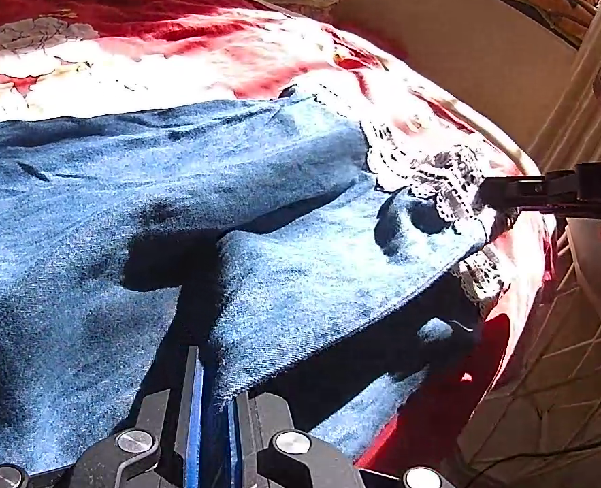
The camera sees the point at column 420, row 47 at a depth of 1521 mm.
Looking through the camera, the point at column 109, row 189 is about 174 mm away.
The camera depth at the point at column 192, row 20 is 393 mm.
Between the point at column 509, row 25 and the point at column 152, row 136, the object deeper in the scene is the point at column 509, row 25.
